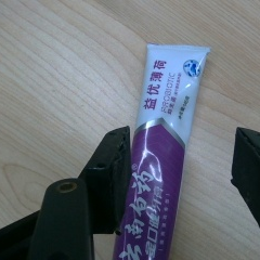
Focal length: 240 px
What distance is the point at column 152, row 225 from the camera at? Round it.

13cm

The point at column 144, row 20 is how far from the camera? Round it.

18cm

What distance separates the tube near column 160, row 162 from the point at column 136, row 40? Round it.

10cm

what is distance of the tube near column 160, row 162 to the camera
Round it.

14cm

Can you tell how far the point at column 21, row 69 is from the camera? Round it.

18cm

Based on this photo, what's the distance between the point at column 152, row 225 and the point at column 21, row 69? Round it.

14cm

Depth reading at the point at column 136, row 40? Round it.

18cm

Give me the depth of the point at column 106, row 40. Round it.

18cm

